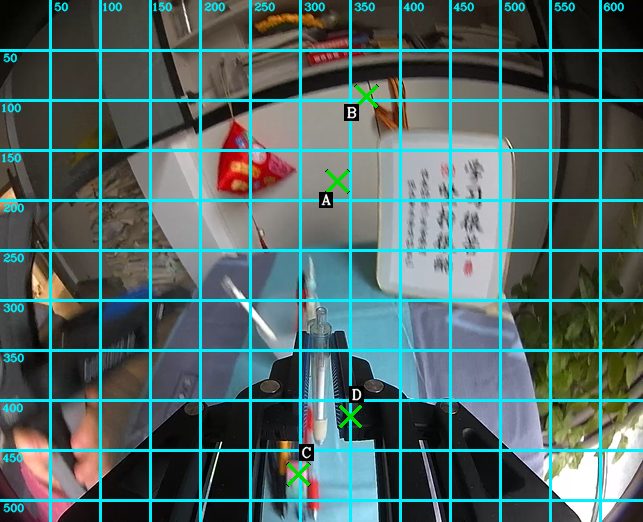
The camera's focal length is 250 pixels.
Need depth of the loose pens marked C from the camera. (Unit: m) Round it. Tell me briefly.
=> About 0.19 m from the camera.
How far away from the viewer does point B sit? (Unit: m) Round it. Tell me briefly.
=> Around 0.45 m.
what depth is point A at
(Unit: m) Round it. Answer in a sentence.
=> It's roughly 0.62 m from the lens.
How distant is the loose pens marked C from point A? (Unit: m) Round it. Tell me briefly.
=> roughly 0.62 m
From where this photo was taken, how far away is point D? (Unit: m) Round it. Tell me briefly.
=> Roughly 0.07 m.
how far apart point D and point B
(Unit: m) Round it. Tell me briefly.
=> Roughly 0.60 m.
